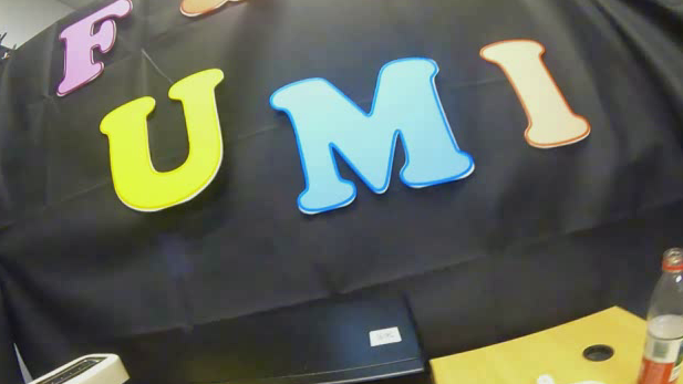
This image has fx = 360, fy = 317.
Where along the depth axis is the spot at (233,100), counting from the camera, in centimeters?
66.1cm

How long would a straight line from the spot at (515,72) to the spot at (233,17) be, in centimeters?
60.4cm

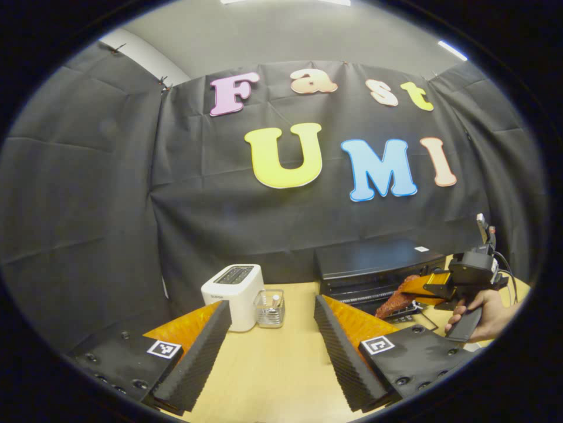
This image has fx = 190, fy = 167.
Where along the depth axis is the spot at (356,91), counting from the camera, in centimeters?
79.2cm

How long would a straight line from the spot at (137,276) to the spot at (122,231) be, in centimeters?
21.8cm

